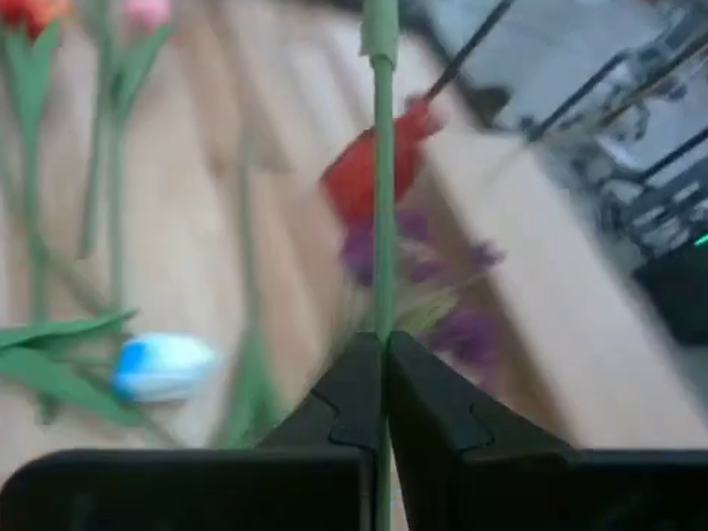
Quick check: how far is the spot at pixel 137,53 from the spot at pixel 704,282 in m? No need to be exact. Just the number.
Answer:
2.87
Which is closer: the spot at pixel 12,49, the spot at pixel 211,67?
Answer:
spot at pixel 12,49
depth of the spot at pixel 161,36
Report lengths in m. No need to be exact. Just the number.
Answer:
0.41
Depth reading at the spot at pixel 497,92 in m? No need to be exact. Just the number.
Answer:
0.67
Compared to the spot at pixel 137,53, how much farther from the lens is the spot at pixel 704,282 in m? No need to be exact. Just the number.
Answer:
2.10
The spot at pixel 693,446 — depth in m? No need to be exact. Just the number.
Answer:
0.43
